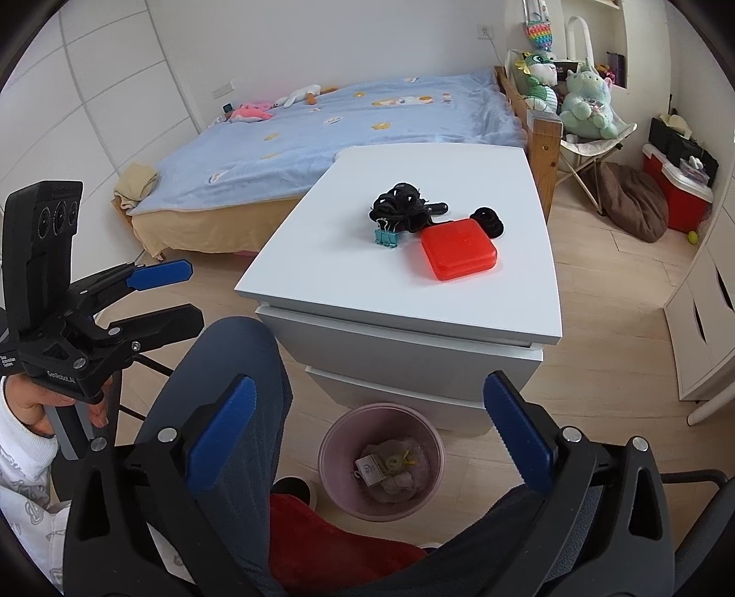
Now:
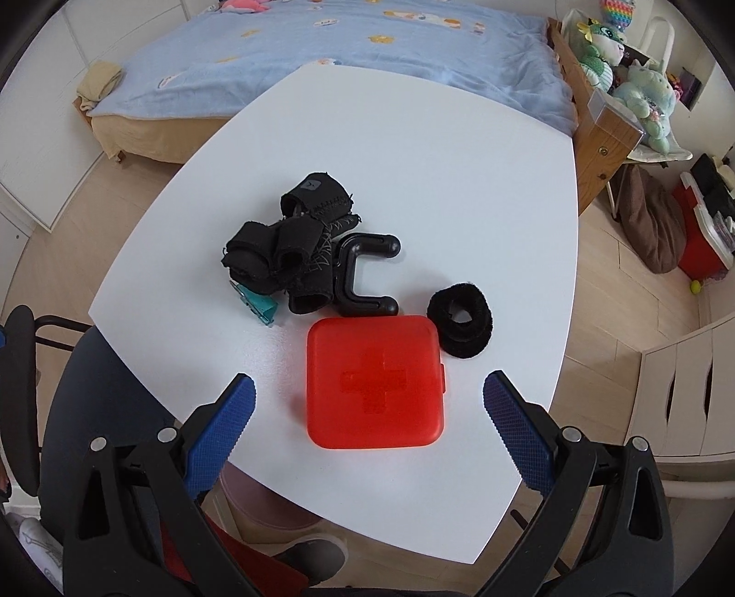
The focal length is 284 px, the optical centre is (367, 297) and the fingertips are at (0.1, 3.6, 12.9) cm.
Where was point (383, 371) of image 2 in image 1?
[461, 234]
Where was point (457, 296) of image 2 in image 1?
[481, 213]
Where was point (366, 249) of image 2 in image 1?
[433, 209]
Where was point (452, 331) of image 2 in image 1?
[484, 224]
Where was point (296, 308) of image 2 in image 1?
[411, 227]
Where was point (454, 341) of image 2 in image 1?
[486, 229]
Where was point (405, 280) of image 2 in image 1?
[453, 218]
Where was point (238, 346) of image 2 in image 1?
[380, 260]
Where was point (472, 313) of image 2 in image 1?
[489, 215]
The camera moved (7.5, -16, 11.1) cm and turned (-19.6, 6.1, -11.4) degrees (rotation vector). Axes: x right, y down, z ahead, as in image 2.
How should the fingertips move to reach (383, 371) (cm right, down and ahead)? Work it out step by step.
Same point in image 1: (461, 234)
Lens distortion: small
Without the rotation = (461, 234) rotated by (19.6, -6.1, 11.4) degrees = (460, 144)
Disparity in y = 144 - 371 = -227 px
Pixels from centre = 144 - 297 = -153 px
Depth = (focal length × move down - pixels from centre × move ahead) / disparity = (284 × (-16) - (-153) × 11.1) / (-227) = (-4544 - (-1698.3)) / (-227) = -2845.7 / (-227) = 12.5 cm
Right of the camera = (x - centre x) × depth / focal length = (383 - 367) × 12.5 / 284 = 0.7 cm
Down from the camera = (y - centre y) × depth / focal length = (371 - 297) × 12.5 / 284 = 3.3 cm
From the fingertips = (right, down, depth) - fingertips = (0.7, 3.3, 12.5) - (0.1, 3.6, 12.9) = (0.6, -0.3, -0.4) cm
Is that point where the fingertips would close? yes
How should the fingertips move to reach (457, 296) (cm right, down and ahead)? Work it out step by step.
Same point in image 1: (481, 213)
Lens distortion: too large to triangulate
Estimated depth ≈ 13.6 cm
Right of the camera ≈ 4.5 cm
Down from the camera ≈ -0.1 cm
From the fingertips = (right, down, depth) - fingertips = (4.5, -0.1, 13.6) - (0.1, 3.6, 12.9) = (4.4, -3.7, 0.7) cm
Is that point where the fingertips would close? no
